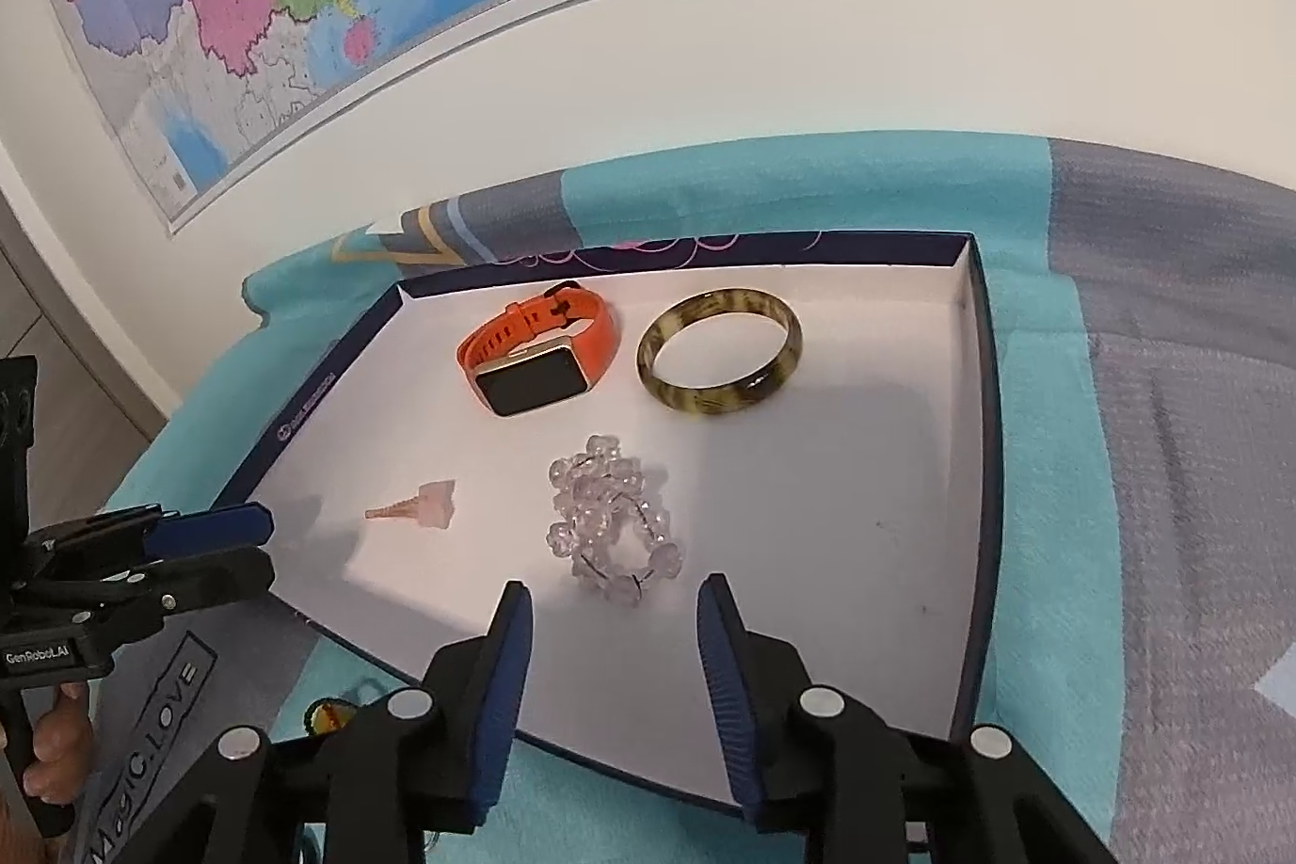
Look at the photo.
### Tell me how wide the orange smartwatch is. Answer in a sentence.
From the image, the width of the orange smartwatch is estimated at 6 centimetres.

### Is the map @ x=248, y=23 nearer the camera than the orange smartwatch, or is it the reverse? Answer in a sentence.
From the camera's viewpoint, the closer of the map @ x=248, y=23 and the orange smartwatch is the orange smartwatch.

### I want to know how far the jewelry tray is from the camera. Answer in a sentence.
The camera is separated from the jewelry tray by 15 centimetres.

